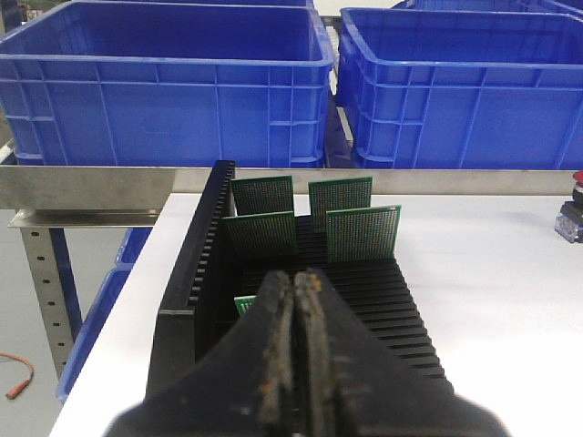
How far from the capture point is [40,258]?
0.761m

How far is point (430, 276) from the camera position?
44.7cm

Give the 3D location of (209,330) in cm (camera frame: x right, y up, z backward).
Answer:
(-5.5, -8.8, -29.8)

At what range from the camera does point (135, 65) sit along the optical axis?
0.522 metres

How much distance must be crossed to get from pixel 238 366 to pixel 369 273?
13.01 inches

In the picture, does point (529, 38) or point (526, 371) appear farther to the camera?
point (529, 38)

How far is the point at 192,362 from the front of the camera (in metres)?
0.258

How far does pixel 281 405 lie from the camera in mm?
71

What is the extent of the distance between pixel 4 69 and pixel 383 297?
496 millimetres

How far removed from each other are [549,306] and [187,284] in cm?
33.1

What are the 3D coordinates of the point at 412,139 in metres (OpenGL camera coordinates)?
(0.160, 0.078, -0.599)

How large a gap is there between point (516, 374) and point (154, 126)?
473 millimetres

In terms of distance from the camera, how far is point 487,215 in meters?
0.570

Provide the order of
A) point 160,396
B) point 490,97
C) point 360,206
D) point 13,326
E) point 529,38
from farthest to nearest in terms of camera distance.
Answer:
point 13,326 → point 529,38 → point 490,97 → point 360,206 → point 160,396

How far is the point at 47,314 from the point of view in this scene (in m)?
0.822

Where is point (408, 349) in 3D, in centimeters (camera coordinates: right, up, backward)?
(8.0, -10.4, -30.9)

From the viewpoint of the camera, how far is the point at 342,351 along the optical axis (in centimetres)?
7.7

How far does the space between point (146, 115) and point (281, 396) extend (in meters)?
0.538

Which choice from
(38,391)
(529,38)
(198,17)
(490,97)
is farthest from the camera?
(38,391)

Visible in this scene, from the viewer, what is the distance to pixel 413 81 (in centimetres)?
55.0

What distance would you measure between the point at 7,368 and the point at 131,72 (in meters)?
1.101

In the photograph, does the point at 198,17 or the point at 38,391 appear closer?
the point at 198,17

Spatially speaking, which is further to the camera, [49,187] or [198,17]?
[198,17]
